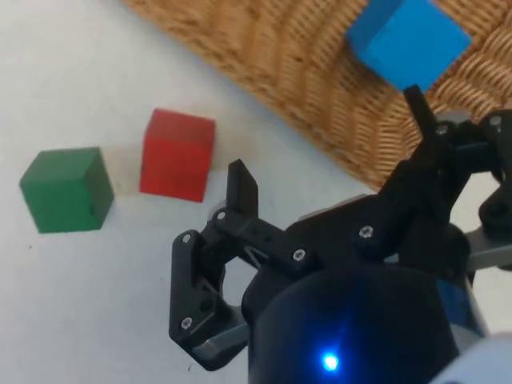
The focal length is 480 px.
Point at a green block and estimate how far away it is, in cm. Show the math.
Position in the image: (66, 188)
Opposite edges: (23, 193), (111, 187)
Size in the image = √((111 - 23)² + (193 - 187)²) = 88 px
Physical size ≈ 7.1 cm
Depth = focal length × physical size / size in the image = 480 × 7.1 / 88 = 38.7 cm
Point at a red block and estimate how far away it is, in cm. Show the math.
Position in the image: (178, 142)
Opposite edges: (170, 196), (184, 114)
Size in the image = √((184 - 170)² + (196 - 114)²) = 83 px
Physical size ≈ 6.5 cm
Depth = focal length × physical size / size in the image = 480 × 6.5 / 83 = 37.6 cm
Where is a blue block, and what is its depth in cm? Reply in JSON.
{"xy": [408, 40], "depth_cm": 29.4}
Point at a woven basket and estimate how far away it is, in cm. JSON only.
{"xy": [283, 48], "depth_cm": 33.9}
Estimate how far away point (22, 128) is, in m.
0.395
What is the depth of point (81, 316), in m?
0.512
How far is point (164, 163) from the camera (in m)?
0.357
